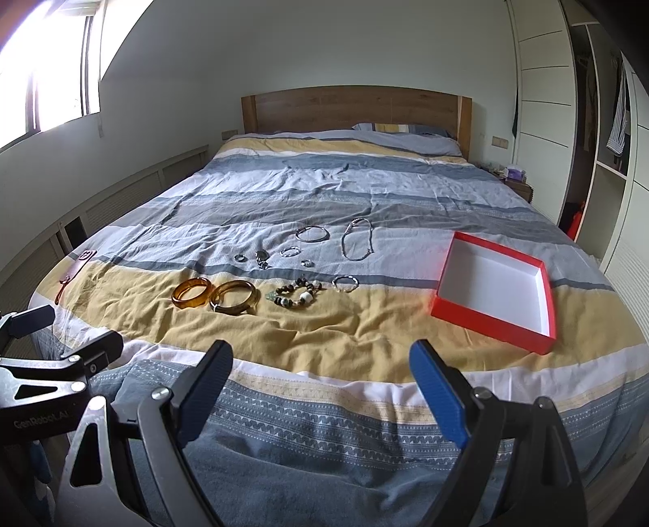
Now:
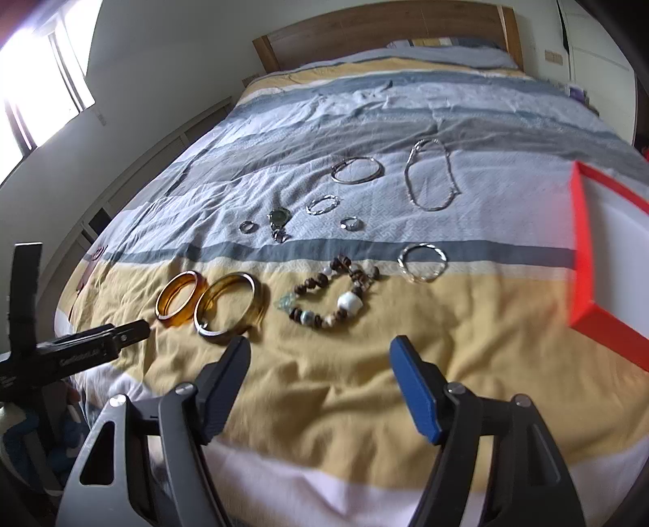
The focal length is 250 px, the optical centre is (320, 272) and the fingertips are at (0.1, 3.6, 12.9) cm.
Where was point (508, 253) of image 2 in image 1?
[394, 281]
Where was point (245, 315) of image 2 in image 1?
[245, 301]
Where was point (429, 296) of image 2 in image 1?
[347, 297]
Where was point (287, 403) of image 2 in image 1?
[275, 337]
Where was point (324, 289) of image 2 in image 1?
[291, 292]
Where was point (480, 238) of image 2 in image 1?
[378, 274]
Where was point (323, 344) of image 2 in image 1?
[292, 314]
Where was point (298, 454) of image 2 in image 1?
[280, 363]
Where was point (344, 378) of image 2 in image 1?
[304, 327]
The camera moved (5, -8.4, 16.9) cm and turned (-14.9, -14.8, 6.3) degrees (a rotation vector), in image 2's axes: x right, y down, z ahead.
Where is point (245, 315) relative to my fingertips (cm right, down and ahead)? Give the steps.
Match in image 1: (245, 301)
Lens distortion: small
Without the rotation = (245, 301) rotated by (14.9, 14.8, -6.3) degrees = (312, 240)
Parallax in y = 240 - 315 = -75 px
Pixels from centre = 240 - 272 = -32 px
Depth = (focal length · move down - pixels from centre · move ahead) / parallax = (250 · (-8.4) - (-32) · 16.9) / (-75) = (-2100 - (-540.8)) / (-75) = -1559.2 / (-75) = 20.8 cm
Right of the camera ≈ -6.6 cm
Down from the camera ≈ 3.8 cm
Offset = (right, down, depth) - fingertips = (-6.6, 3.8, 20.8) - (0.1, 3.6, 12.9) = (-6.7, 0.2, 7.9) cm
Between the fingers? no
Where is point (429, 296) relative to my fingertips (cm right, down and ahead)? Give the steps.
Match in image 1: (347, 297)
Lens distortion: small
Without the rotation = (347, 297) rotated by (14.9, 14.8, -6.3) degrees = (416, 224)
Parallax in y = 224 - 296 = -72 px
Pixels from centre = 224 - 272 = -48 px
Depth = (focal length · move down - pixels from centre · move ahead) / parallax = (250 · (-8.4) - (-48) · 16.9) / (-72) = (-2100 - (-811.2)) / (-72) = -1288.8 / (-72) = 17.9 cm
Right of the camera ≈ 8.4 cm
Down from the camera ≈ 1.8 cm
Offset = (right, down, depth) - fingertips = (8.4, 1.8, 17.9) - (0.1, 3.6, 12.9) = (8.3, -1.8, 5.0) cm
Between the fingers? no
